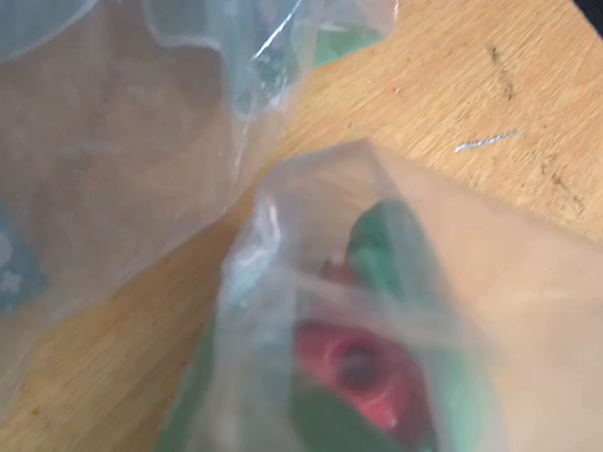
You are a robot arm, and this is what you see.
How far does the camera sit from pixel (553, 161) in cm? Answer: 35.7
camera to pixel (593, 128) distance pls
(in cm) Answer: 37.8
Estimate depth: pixel (177, 320). (in cm) Answer: 26.2
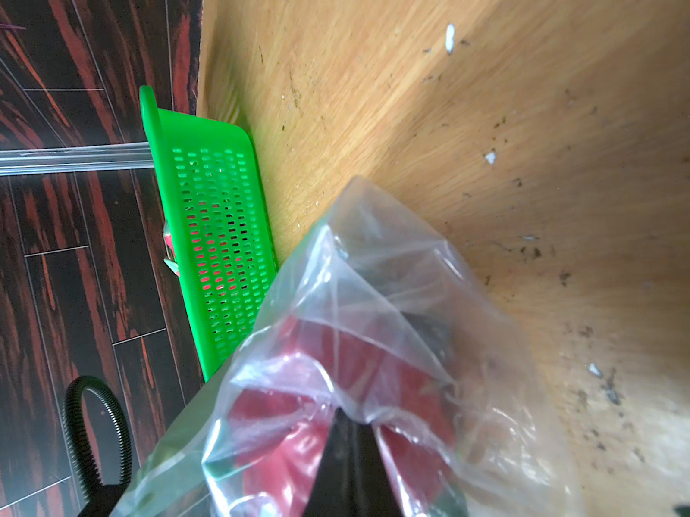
How far does the camera sit from pixel (662, 181) in cm? Answer: 7.0
camera to pixel (27, 112) distance pls
(in cm) Answer: 53.5
Estimate depth: pixel (636, 187). (in cm) Answer: 7.4
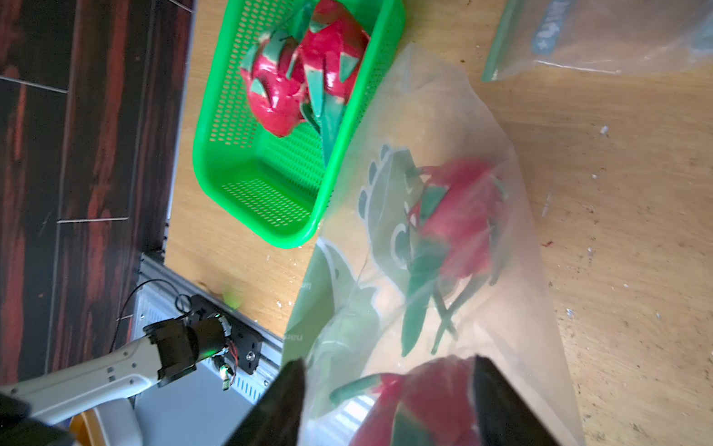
How far does the camera sit from pixel (267, 434) in cm? Answer: 7.8
camera to pixel (346, 11) distance pls
(in cm) Answer: 35.4
Estimate depth: pixel (627, 81). (in cm) Answer: 27.8
